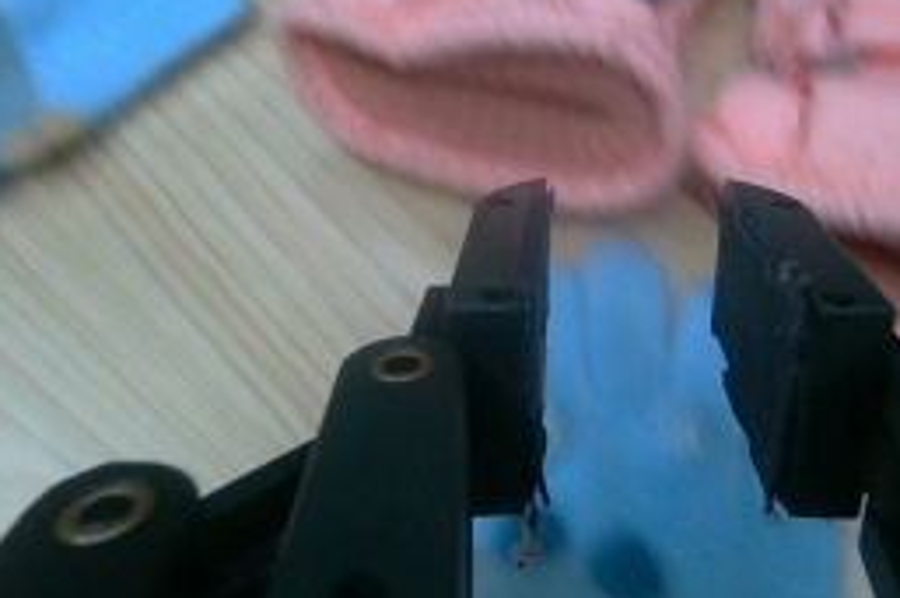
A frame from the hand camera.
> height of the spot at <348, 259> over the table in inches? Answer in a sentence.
Measured up from the table, the spot at <348, 259> is at 0.0 inches.
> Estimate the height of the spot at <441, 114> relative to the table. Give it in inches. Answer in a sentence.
Measured up from the table, the spot at <441, 114> is at 0.9 inches.
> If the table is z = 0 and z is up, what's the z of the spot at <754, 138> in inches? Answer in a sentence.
The spot at <754, 138> is 1.4 inches above the table.
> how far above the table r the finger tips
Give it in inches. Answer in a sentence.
The fingertips are 2.6 inches off the table.
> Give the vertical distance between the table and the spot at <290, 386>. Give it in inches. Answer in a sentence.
The spot at <290, 386> is 0.0 inches above the table.
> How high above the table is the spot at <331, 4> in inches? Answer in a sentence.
Measured up from the table, the spot at <331, 4> is at 1.6 inches.
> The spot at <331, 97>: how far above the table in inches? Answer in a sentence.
The spot at <331, 97> is 0.7 inches above the table.
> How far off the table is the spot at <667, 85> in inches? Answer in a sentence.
Measured up from the table, the spot at <667, 85> is at 1.8 inches.
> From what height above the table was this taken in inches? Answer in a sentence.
The camera is 6.4 inches above the table.
